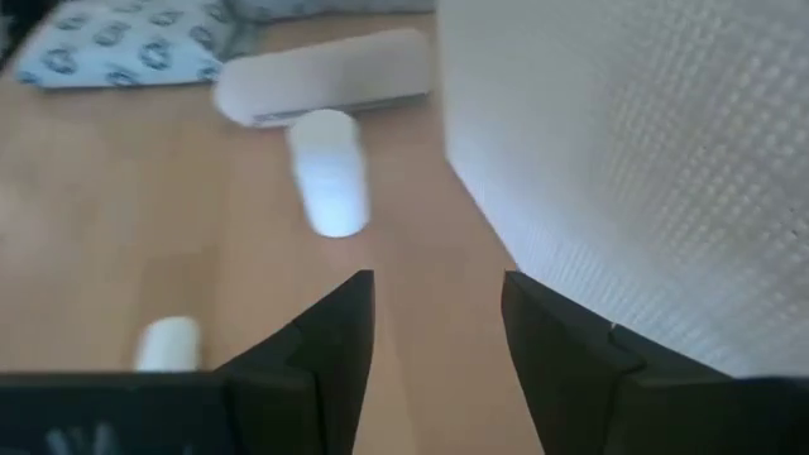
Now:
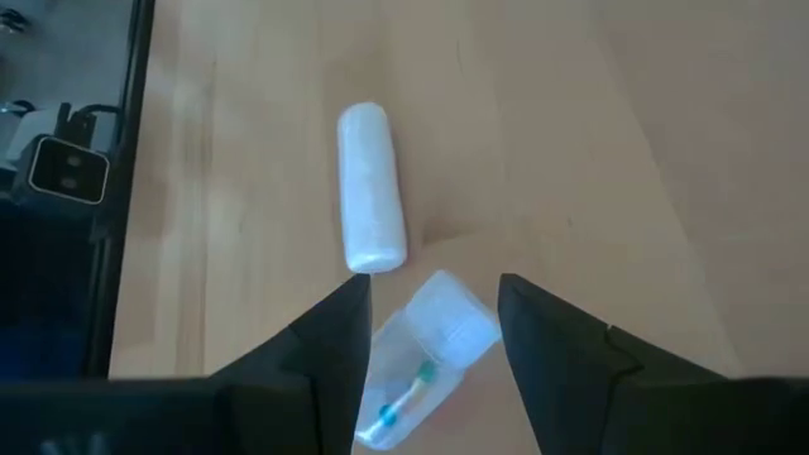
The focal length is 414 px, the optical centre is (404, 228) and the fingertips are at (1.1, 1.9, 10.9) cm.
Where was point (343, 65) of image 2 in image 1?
[168, 269]
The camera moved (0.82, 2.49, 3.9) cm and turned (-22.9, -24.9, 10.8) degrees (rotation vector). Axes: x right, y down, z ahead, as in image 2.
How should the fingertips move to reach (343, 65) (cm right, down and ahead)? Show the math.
Match in image 1: (168, 269)
Lens distortion: small
Without the rotation = (168, 269) rotated by (22.9, 24.9, -10.8) degrees = (363, 127)
Shift in y = 127 - 65 = 62 px
Pixels from centre = 127 - 228 = -101 px
Depth = (focal length * move down - pixels from centre * move ahead) / shift = (414 * 2.49 - (-101) * 3.9) / 62 = (1030.86 - (-393.9)) / 62 = 1424.76 / 62 = 23.0 cm
Right of the camera = (x - centre x) * depth / focal length = (343 - 404) * 23.0 / 414 = -3.4 cm
Down from the camera = (y - centre y) * depth / focal length = (65 - 228) * 23.0 / 414 = -9.1 cm
Offset = (right, down, depth) - fingertips = (-3.4, -9.1, 23.0) - (1.1, 1.9, 10.9) = (-4.5, -11.0, 12.1) cm
If I closed now, would that point be between the fingertips? no
